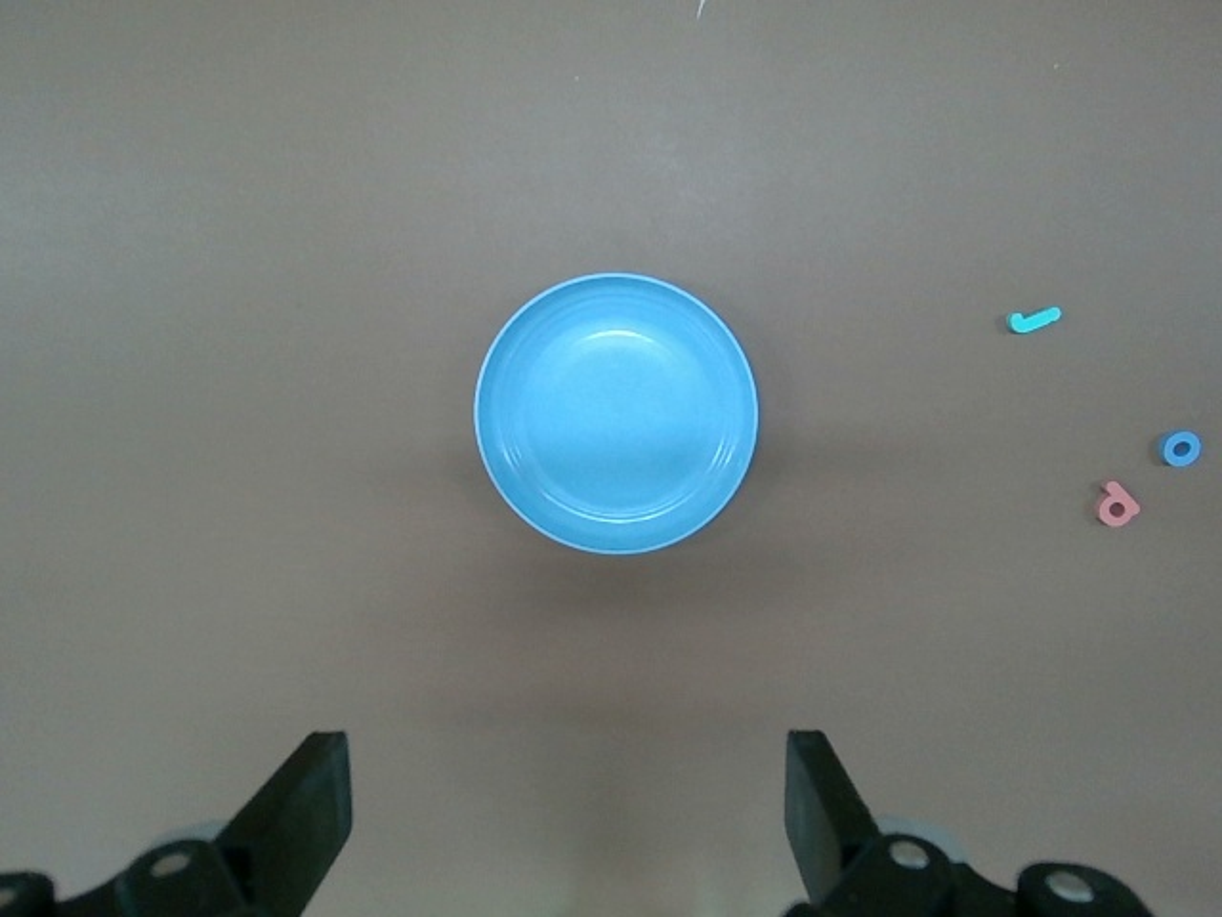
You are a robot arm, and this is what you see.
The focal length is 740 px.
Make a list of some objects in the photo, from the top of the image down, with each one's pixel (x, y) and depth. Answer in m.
1. turquoise plastic piece: [1016, 321], 0.503 m
2. blue plate: [617, 413], 0.534 m
3. turquoise plastic piece: [1177, 447], 0.519 m
4. pink plastic letter: [1116, 507], 0.531 m

